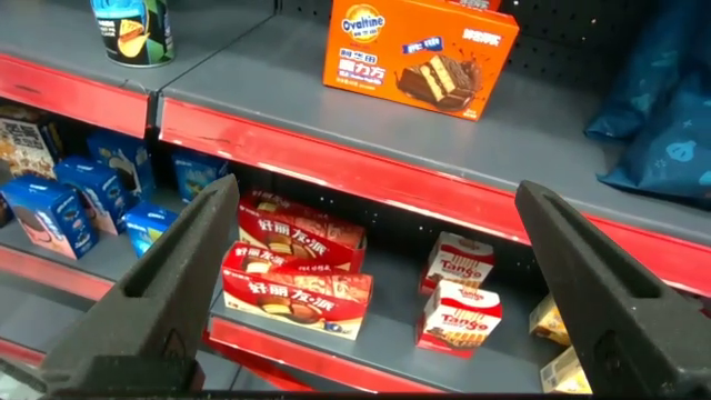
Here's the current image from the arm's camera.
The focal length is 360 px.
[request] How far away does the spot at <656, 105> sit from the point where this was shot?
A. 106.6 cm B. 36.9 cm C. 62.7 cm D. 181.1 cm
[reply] B. 36.9 cm
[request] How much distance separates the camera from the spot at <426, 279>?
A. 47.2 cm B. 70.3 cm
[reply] B. 70.3 cm
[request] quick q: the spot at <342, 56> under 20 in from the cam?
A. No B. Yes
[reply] B. Yes
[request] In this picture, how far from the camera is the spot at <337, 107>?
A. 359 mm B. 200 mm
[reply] A. 359 mm
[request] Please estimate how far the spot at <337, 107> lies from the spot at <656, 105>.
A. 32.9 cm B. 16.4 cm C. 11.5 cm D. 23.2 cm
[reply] A. 32.9 cm
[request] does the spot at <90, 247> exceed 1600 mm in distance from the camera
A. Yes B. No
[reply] B. No
